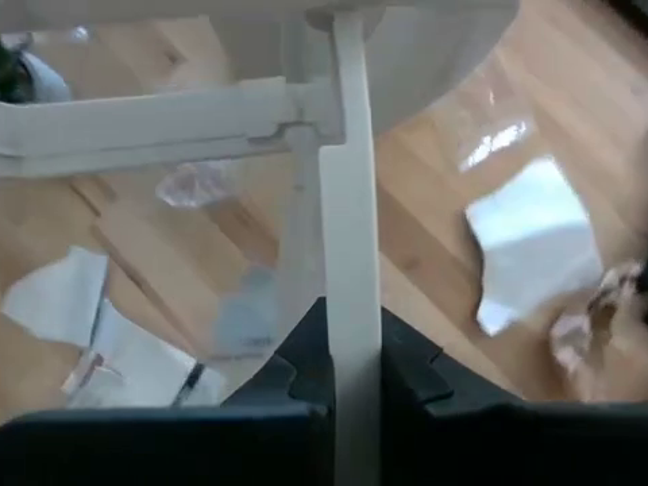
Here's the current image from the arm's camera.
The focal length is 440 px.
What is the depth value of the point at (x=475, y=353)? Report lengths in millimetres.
About 380 mm

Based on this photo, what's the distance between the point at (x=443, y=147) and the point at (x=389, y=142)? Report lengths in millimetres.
About 49 mm

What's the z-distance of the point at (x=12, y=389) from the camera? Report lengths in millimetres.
About 362 mm

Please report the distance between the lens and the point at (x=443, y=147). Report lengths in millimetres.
About 398 mm

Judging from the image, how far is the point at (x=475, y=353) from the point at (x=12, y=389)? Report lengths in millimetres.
About 400 mm

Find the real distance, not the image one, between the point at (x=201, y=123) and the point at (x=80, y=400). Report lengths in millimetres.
About 285 mm

